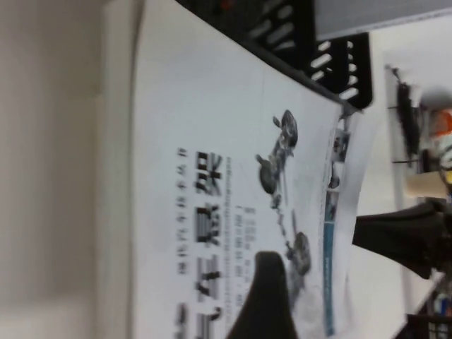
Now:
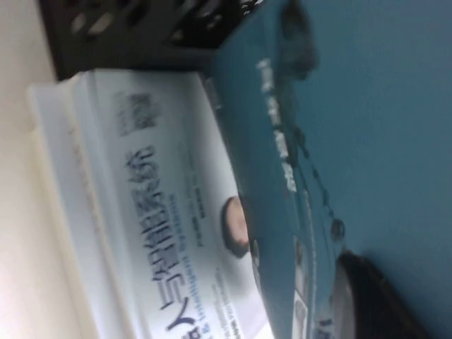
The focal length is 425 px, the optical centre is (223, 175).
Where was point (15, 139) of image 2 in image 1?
[74, 96]
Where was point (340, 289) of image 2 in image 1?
on the gripper
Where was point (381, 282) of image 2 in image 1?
on the gripper
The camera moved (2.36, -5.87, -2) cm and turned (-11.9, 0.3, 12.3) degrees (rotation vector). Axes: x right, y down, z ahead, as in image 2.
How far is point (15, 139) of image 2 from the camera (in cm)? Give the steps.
Same point in image 1: (74, 96)
Lens distortion: small
Corrected for the turn = (74, 96) rotated by (11.9, -0.3, -12.3) degrees = (39, 37)
Shift in y = 37 - 139 = -102 px
Pixels from centre = 37 - 175 = -138 px
Depth = (focal length * move down - pixels from centre * move ahead) / shift = (425 * (-5.87) - (-138) * (-2)) / (-102) = (-2494.75 - 276) / (-102) = -2770.75 / (-102) = 27.2 cm
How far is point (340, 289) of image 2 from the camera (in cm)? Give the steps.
Same point in image 1: it moves with the camera, so can't triangulate
Depth by eye ~ 10.4 cm
